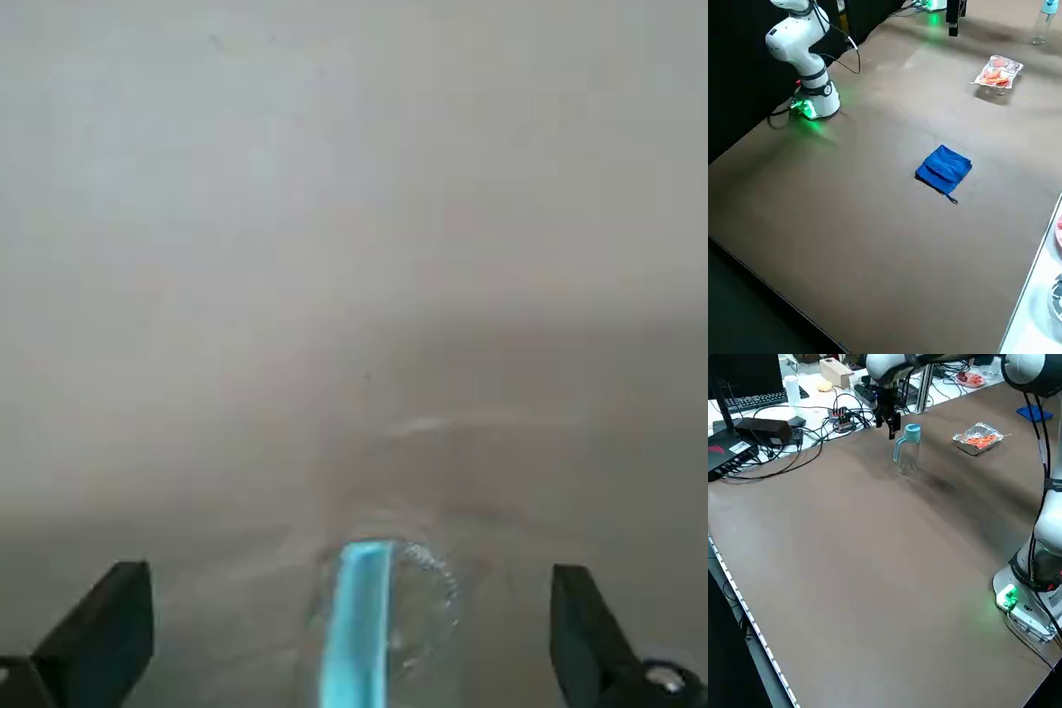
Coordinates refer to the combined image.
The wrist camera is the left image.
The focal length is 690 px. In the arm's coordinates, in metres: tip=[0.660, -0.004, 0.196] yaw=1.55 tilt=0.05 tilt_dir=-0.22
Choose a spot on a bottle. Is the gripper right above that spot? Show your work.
Bottle: at (363, 643)
Where the gripper would land: (386, 386)
Offset right in the picture: about -0.005 m
Offset up in the picture: about -0.075 m
Picture right, in the arm's axes = (cos(yaw), sin(yaw)) = (cos(1.55), sin(1.55)) = (0.021, 1.000)
Picture up, in the arm's axes = (-sin(yaw), cos(yaw)) = (-1.000, 0.021)
Move = offset right * picture right + offset up * picture up = -0.005 * (0.021, 1.000) + (-0.075) * (-1.000, 0.021) = (0.075, -0.007) m
Goal = tip + move = (0.660, -0.004) + (0.075, -0.007) = (0.735, -0.011) m
Distance to move = sqrt(0.075^2 + (-0.007)^2) = 0.075 m
Lined up (within 0.02 m)? 0.075 >= 0.02, so no
